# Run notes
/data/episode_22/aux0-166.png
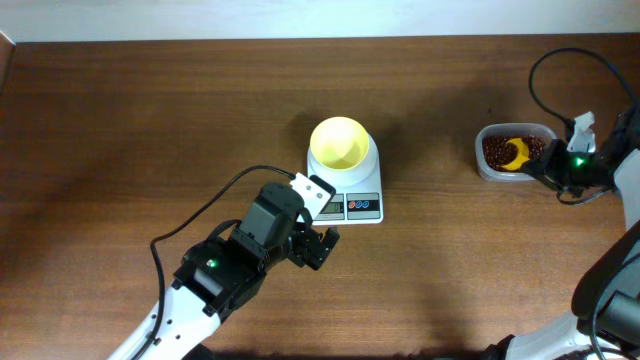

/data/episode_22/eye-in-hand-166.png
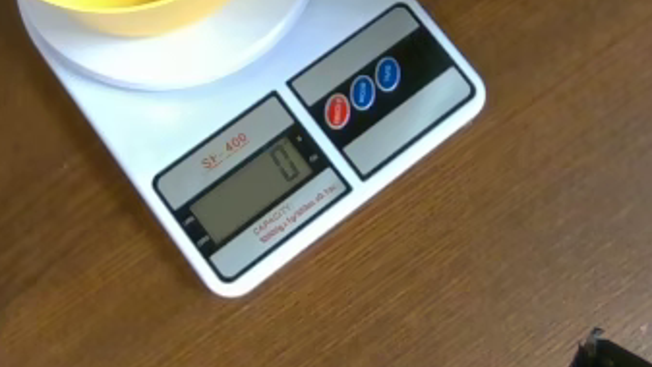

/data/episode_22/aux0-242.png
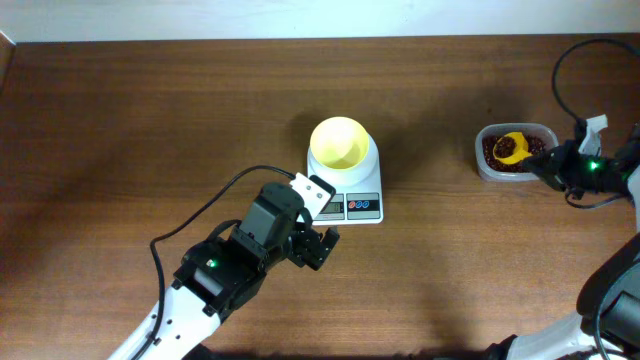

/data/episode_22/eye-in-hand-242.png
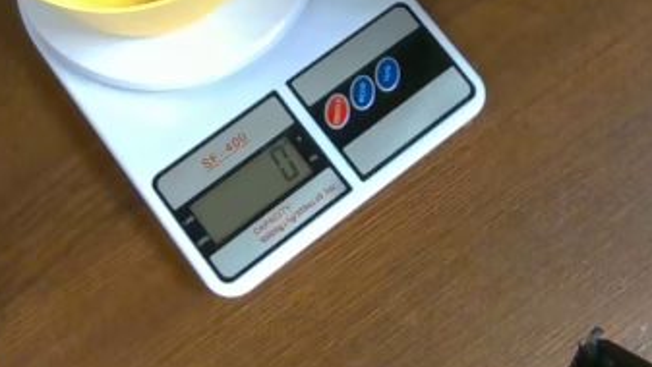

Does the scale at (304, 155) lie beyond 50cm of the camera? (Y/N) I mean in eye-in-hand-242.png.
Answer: N
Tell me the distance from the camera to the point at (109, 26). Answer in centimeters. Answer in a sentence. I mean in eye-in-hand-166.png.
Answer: Its depth is about 24cm.
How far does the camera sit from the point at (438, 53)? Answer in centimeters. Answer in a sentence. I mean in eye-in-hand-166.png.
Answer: I'd estimate 29cm.
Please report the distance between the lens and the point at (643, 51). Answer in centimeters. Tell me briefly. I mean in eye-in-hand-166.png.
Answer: Roughly 31cm from the viewpoint.
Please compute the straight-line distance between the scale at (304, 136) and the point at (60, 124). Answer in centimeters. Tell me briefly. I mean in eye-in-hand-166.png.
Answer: Somewhere around 12cm.
